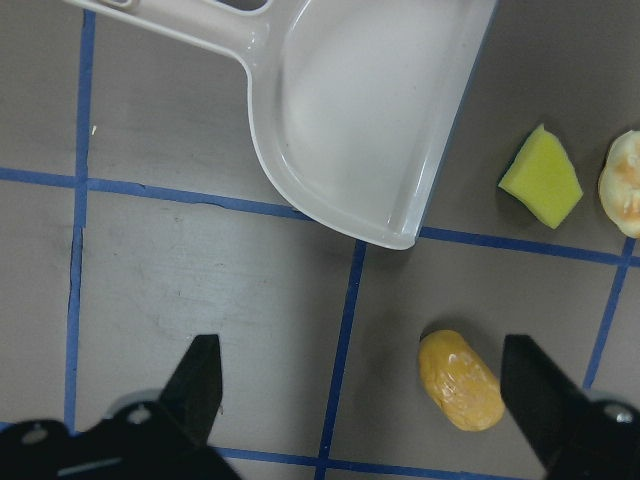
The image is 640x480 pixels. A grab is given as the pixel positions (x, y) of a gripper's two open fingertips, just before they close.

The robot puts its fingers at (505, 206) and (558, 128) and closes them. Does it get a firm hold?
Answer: Yes

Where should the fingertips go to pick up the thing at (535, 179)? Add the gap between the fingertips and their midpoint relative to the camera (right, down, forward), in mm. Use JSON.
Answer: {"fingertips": [[527, 230], [557, 125]], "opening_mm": 90, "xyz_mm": [181, -49, 394]}

